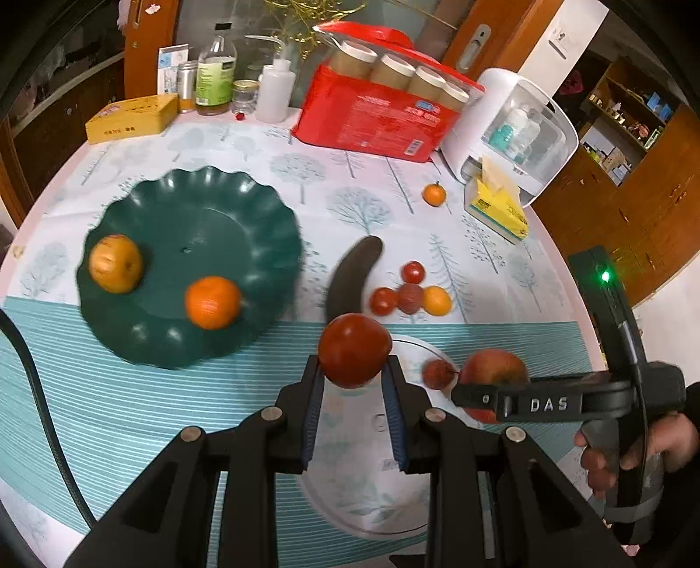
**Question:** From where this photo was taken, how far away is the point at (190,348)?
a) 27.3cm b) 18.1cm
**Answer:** b)

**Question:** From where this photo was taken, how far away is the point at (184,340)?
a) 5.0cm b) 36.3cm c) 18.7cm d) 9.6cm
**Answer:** c)

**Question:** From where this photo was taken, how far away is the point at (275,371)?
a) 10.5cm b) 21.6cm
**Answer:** b)

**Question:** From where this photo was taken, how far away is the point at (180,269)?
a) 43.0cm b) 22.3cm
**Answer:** b)

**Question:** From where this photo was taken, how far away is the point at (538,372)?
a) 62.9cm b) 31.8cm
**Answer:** b)

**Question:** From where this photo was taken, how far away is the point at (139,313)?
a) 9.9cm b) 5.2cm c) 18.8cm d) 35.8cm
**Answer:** c)

